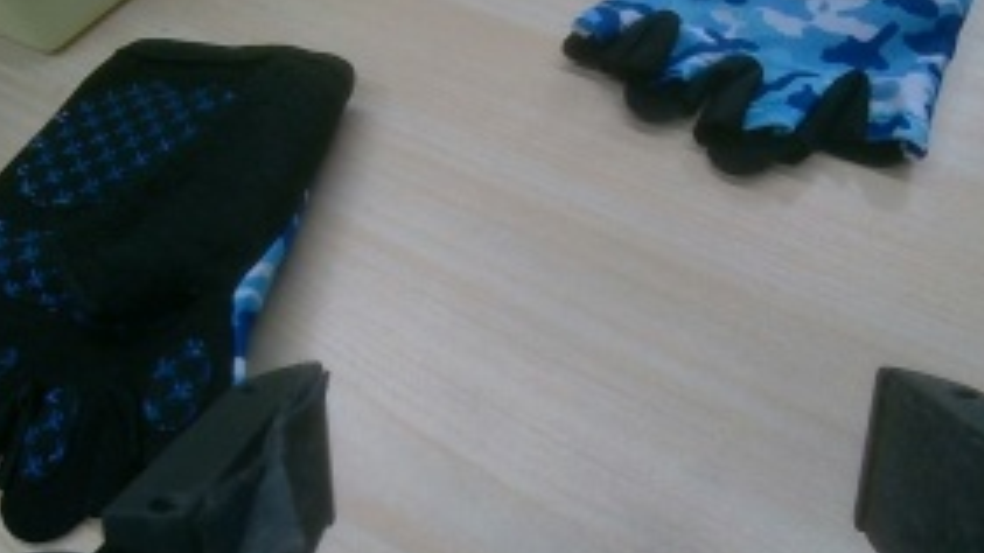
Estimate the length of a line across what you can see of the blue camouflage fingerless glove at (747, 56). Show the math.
Actual span ≈ 9.2 cm
Edge pixels: (569, 56), (950, 56)
Apparent span = 950 - 569 = 381 px
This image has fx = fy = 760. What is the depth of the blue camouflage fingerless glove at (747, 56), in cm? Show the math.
Distance = focal length × actual span / apparent span = 760 × 9.2 / 381 = 18.4 cm
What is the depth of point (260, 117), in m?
0.178
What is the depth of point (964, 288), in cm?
15.6
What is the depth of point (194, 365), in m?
0.141
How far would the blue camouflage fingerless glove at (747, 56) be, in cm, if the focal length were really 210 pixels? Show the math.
Distance = focal length × actual span / apparent span = 210 × 9.2 / 381 = 5.1 cm
